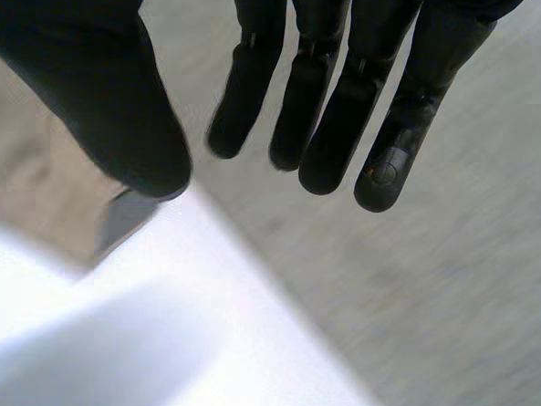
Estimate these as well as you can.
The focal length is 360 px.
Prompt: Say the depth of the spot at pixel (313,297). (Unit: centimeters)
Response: Roughly 62.5 cm.

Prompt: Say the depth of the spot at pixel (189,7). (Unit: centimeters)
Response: Roughly 66.9 cm.

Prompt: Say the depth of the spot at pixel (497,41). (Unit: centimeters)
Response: Roughly 53.4 cm.

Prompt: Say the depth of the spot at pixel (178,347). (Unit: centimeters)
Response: Roughly 34.0 cm.

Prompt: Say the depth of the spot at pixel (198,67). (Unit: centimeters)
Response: Roughly 66.8 cm.

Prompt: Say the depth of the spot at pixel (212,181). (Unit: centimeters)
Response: Roughly 66.9 cm.

